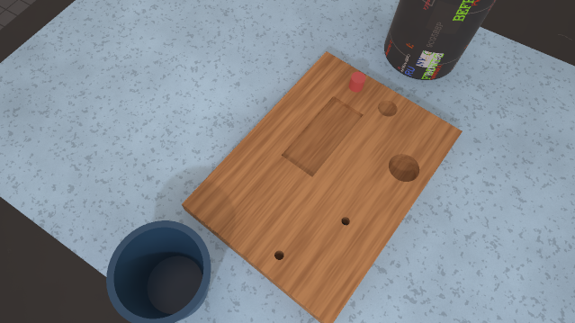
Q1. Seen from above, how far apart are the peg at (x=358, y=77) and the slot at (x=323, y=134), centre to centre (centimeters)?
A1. ~5.6 cm.

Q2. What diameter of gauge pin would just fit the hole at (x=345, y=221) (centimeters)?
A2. ~0.6 cm.

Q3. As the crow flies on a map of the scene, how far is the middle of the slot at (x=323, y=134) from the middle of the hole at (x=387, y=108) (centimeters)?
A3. ~5.9 cm.

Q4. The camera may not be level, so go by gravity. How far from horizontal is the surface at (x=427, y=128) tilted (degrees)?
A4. ~0°.

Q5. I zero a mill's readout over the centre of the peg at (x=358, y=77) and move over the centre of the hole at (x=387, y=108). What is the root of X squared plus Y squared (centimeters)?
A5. ~3.3 cm.

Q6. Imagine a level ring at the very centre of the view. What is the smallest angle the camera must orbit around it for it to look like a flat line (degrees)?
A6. ~64°.

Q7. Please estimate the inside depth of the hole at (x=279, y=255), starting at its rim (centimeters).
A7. ~1.1 cm.

